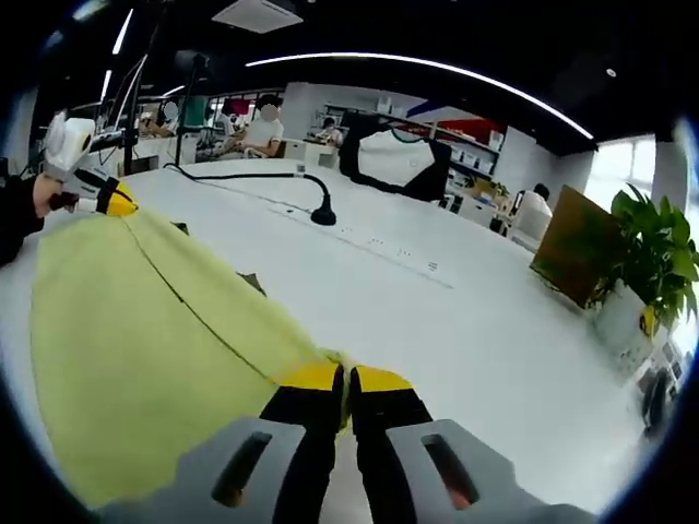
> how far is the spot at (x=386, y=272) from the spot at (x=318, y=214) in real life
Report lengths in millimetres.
137 mm
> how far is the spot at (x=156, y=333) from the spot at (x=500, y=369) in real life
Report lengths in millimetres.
260 mm
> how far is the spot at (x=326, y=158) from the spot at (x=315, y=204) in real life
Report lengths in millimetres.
3540 mm
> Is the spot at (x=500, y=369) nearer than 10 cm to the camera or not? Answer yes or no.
No
